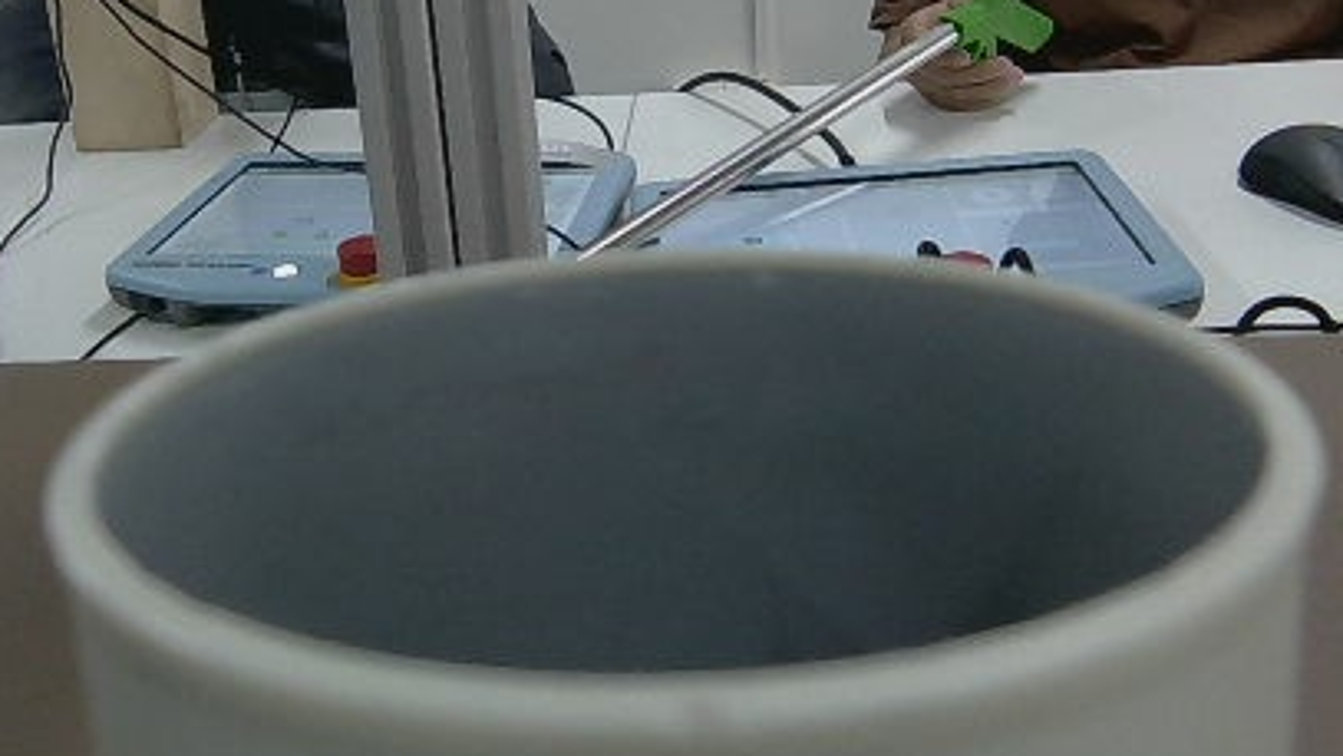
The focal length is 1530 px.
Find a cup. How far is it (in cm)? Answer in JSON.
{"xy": [641, 618], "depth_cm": 14.4}
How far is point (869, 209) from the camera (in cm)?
93.2
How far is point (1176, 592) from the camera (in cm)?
8.6
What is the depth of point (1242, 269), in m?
0.870
